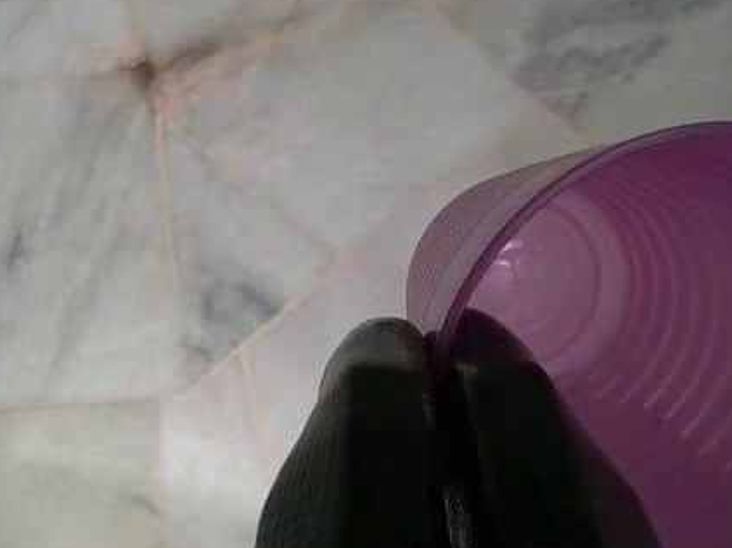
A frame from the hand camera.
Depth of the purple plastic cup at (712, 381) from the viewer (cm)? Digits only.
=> 14.0
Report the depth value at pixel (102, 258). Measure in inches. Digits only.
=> 26.9
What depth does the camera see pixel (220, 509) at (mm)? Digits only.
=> 678
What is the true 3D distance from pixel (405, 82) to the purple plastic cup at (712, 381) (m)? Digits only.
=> 0.552
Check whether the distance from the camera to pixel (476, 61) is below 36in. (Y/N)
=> Y
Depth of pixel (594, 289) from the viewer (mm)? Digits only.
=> 169
